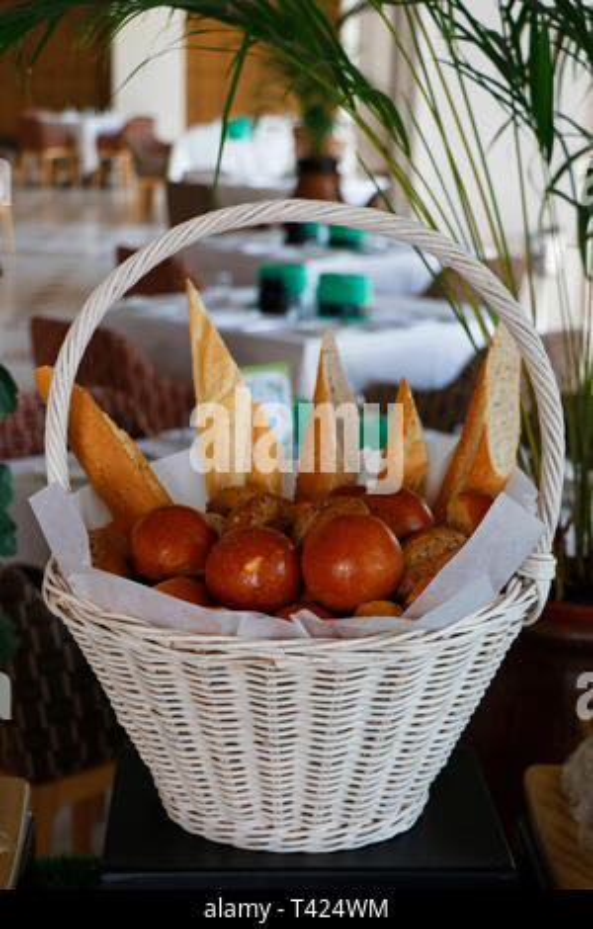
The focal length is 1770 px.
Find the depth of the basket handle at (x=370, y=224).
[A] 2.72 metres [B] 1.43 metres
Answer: B
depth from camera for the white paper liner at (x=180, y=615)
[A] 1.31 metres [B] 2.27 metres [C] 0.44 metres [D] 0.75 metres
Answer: A
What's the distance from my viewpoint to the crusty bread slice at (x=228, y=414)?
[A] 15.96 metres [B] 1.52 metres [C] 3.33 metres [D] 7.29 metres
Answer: B
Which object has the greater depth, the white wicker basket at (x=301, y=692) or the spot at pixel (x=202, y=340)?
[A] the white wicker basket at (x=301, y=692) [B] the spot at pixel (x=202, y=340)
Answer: B
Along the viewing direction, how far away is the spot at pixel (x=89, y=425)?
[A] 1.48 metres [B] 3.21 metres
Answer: A
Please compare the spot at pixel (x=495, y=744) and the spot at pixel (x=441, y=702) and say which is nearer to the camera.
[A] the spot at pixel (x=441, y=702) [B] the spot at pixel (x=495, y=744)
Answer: A
